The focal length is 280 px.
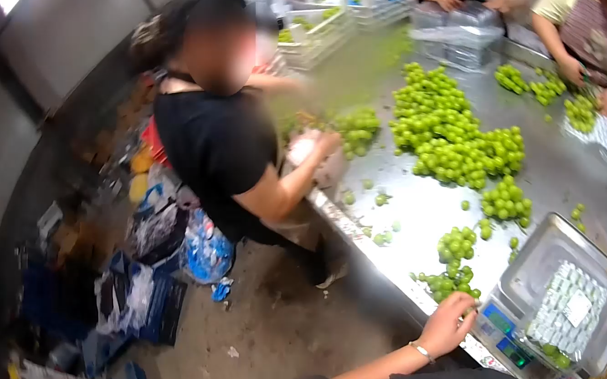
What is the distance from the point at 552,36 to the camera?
22.56 inches

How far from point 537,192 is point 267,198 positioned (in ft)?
2.341

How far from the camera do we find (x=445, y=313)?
37.7 cm

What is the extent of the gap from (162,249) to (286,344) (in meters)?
1.162

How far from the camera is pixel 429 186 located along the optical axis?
716 millimetres

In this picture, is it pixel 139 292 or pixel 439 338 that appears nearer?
pixel 439 338

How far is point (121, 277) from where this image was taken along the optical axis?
195.1 centimetres

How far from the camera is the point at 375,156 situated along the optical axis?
0.837 m

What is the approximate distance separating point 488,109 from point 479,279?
86.6 cm

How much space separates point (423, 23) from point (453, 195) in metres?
0.745

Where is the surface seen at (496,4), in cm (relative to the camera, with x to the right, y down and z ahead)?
(69.0, -74.3, 70.2)

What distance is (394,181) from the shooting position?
0.760 m

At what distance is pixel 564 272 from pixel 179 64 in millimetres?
879

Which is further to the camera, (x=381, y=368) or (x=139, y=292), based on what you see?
(x=139, y=292)

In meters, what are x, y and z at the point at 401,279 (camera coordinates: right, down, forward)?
(0.202, 0.190, 0.540)

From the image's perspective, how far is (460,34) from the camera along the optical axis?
0.807m

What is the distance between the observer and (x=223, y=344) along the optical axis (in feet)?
4.810

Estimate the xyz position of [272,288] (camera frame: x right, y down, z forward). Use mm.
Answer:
(-202, 589, 1601)

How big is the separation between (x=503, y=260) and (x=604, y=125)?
64.9cm

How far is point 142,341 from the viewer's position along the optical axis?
1629 millimetres
